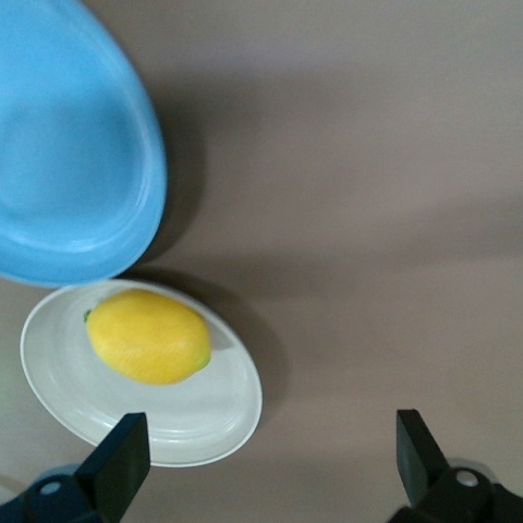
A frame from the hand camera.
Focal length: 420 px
<question>To move the lemon away from the middle of the image, do I slide it left or right?</question>
<answer>left</answer>
<question>To push the lemon away from the gripper, which side of it should your hand go on, right or left, as seen from the camera?</question>
<answer>right</answer>
